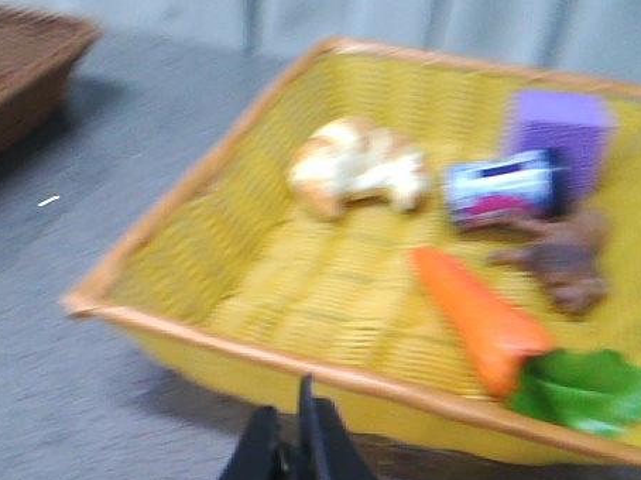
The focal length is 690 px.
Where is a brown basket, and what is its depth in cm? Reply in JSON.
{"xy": [17, 55], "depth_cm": 65.5}
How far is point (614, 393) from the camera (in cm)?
31.9
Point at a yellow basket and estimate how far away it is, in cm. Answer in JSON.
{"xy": [249, 295], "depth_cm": 42.5}
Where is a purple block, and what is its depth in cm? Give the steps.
Location: (569, 120)
Edges: (507, 121), (603, 152)
Size in pixels = √((603 − 507)² + (152 − 121)²) = 101 px
Physical size ≈ 6.7 cm
Distance from the camera = focal length × physical size / size in pixels = 690 × 6.7 / 101 = 45.8 cm
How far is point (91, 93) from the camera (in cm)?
67.6
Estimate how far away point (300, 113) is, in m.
0.55
